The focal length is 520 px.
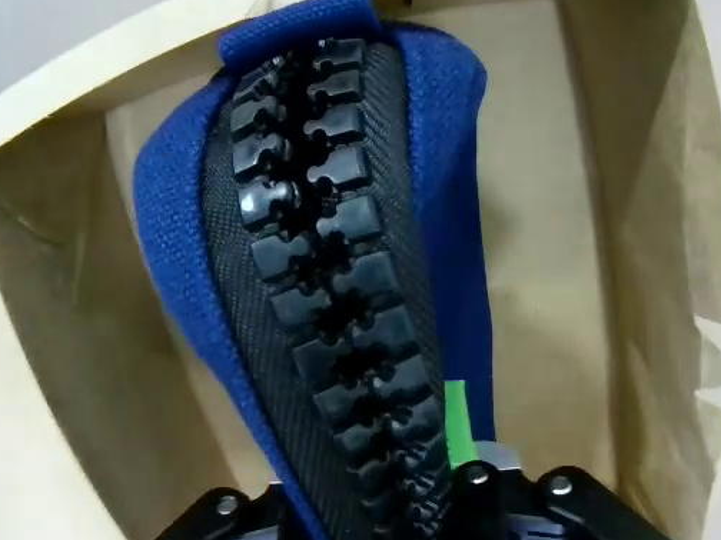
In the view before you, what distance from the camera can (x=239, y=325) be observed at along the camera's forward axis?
0.071m

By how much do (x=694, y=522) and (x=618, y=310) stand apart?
0.090 m

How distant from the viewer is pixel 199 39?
0.095 metres

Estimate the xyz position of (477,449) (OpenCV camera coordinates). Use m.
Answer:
(0.028, 0.044, 0.119)

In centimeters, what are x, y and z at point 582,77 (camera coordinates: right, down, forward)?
(8.0, -7.0, 16.7)

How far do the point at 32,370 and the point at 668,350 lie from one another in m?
0.194

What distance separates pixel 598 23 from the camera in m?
0.141

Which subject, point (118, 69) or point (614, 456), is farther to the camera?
point (614, 456)

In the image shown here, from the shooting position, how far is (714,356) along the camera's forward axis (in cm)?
12.3

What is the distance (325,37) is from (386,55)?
14mm

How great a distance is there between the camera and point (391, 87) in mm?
77

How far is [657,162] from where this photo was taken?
0.433ft

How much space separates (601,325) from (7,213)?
8.56 inches

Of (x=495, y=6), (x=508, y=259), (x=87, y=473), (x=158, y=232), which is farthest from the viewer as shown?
(x=508, y=259)

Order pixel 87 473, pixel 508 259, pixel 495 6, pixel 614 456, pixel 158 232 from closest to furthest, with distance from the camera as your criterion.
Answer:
pixel 158 232 → pixel 87 473 → pixel 495 6 → pixel 508 259 → pixel 614 456

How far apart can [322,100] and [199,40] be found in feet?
0.136

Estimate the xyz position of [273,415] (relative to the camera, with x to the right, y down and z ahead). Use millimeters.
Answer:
(-13, 22, 75)

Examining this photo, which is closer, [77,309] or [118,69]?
[118,69]

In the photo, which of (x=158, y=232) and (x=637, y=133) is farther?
(x=637, y=133)

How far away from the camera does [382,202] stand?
7.0 cm

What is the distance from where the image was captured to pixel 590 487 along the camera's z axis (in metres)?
0.097

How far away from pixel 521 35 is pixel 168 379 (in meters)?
0.186

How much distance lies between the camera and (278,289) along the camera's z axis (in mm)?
70
